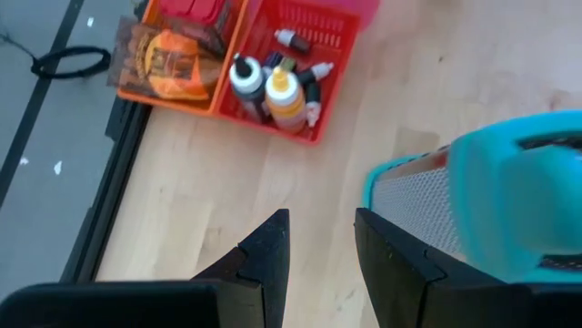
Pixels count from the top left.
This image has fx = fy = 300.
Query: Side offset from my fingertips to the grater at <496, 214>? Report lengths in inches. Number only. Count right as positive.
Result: +2.8
